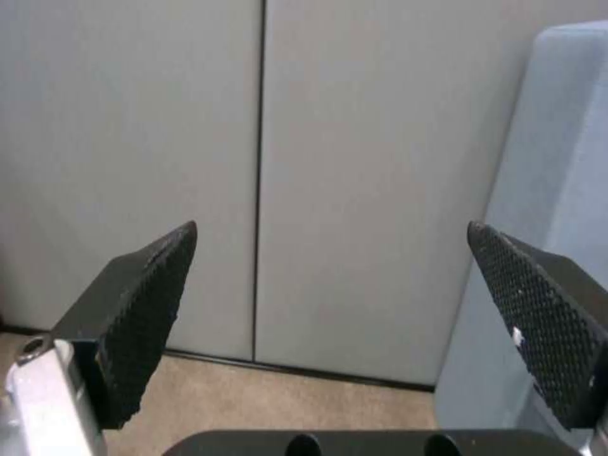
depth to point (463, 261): 57.5 cm.
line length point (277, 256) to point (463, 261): 35.0 cm.
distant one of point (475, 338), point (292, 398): Point (292, 398).
